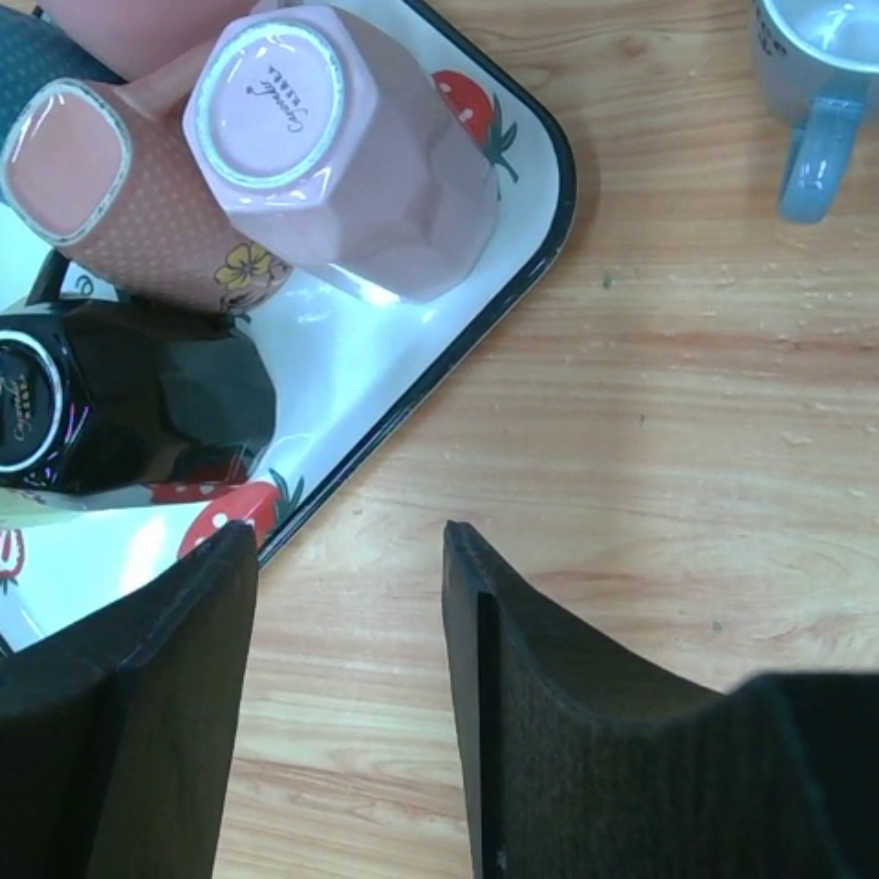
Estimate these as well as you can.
Prompt: Suppose you drive the end effector forward by 13 inches. Would you still come up short of the tray near (x=361, y=356)?
A: Yes
B: No
Response: B

Prompt: What is the current distance between the fingertips and the light blue handle near (x=824, y=136)?
A: 12.2 inches
B: 7.0 inches
Response: B

Prompt: Along the gripper's forward direction, how far do the fingertips have left to the pale grey ceramic mug near (x=852, y=72)?
A: 9.6 inches
B: 19.8 inches
C: 4.6 inches
Response: C

Prompt: In the photo, does the pale grey ceramic mug near (x=852, y=72) appear to the left of the hand?
A: Yes
B: No
Response: B

